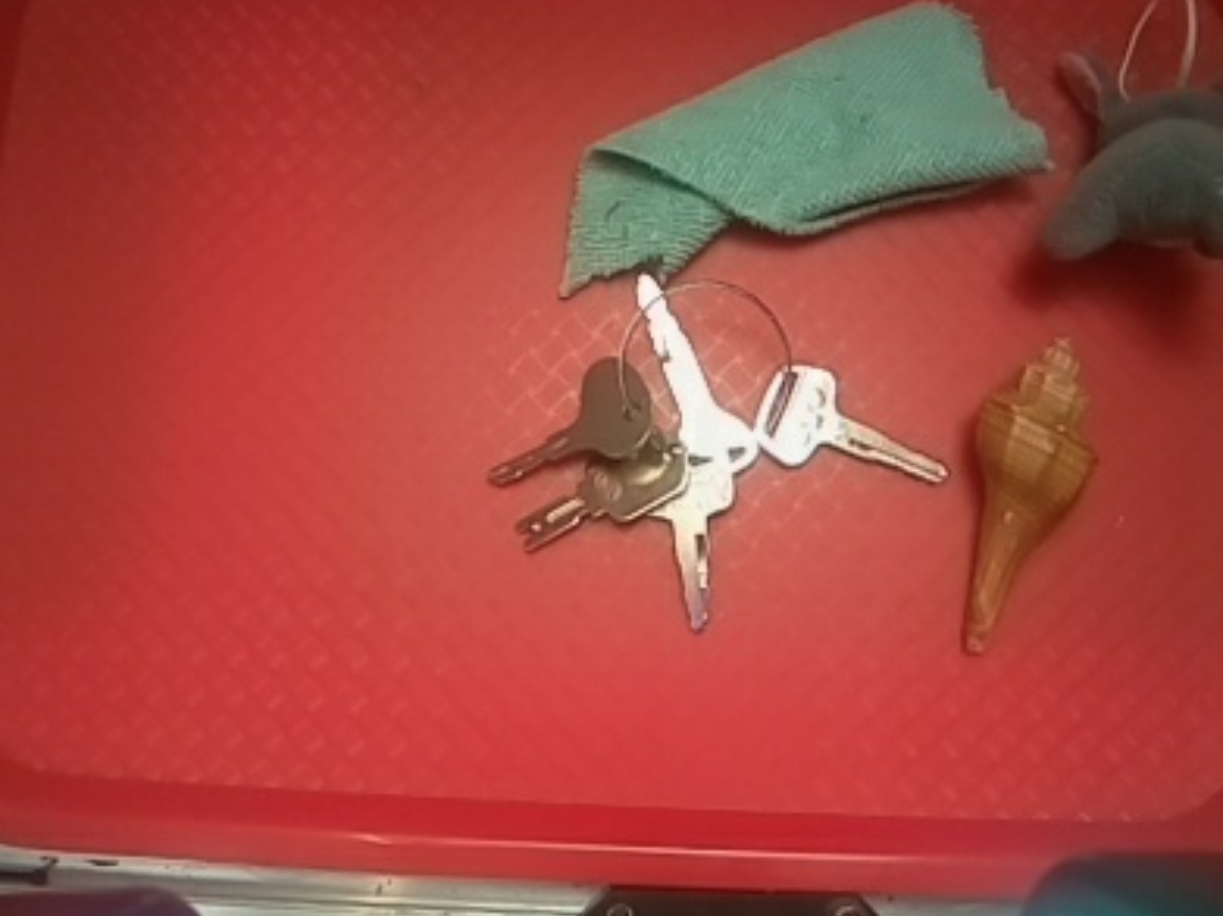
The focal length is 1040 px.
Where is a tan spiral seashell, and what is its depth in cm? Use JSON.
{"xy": [1018, 486], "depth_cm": 27.6}
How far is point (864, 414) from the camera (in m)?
0.292
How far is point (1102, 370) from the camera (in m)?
0.294
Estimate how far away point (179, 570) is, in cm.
28.9
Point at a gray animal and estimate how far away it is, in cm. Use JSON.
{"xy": [1165, 176], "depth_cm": 25.8}
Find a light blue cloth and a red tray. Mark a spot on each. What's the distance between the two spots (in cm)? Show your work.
Light blue cloth: pixel (817, 139), depth ≈ 29.3 cm
Red tray: pixel (208, 373), depth ≈ 29.4 cm
Gap in the image plane ≈ 18.8 cm
Depth gap = 29.4 - 29.3 = 0.1 cm
Straight-line distance = √(gap in the image plane² + depth gap²) = √(18.8² + 0.1²) = 18.8 cm
